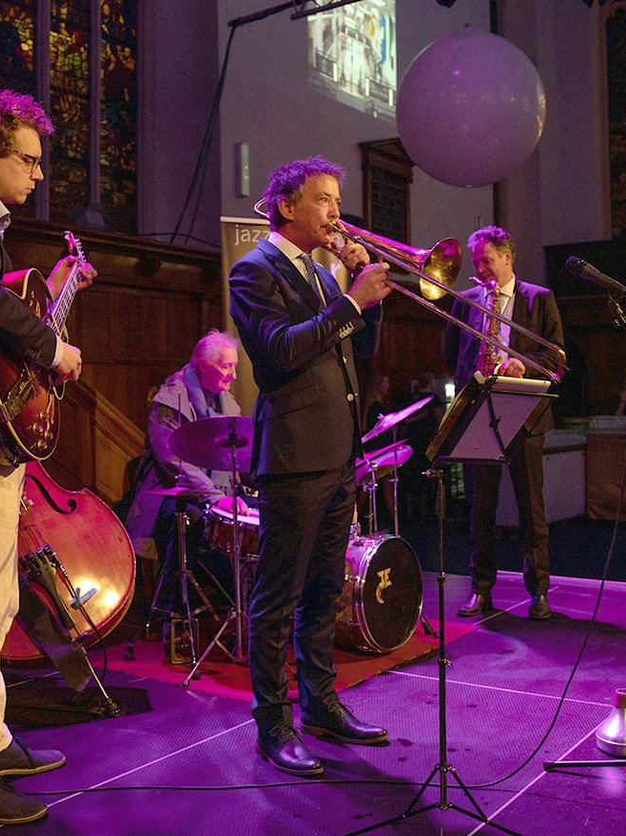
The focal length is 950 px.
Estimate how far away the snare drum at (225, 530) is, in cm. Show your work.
Edges: (203, 533), (258, 533)
Actual span ≈ 23.9 cm
Apparent span = 258 − 203 = 55 px
Distance = focal length × actual span / apparent span = 950 × 23.9 / 55 = 412.8 cm
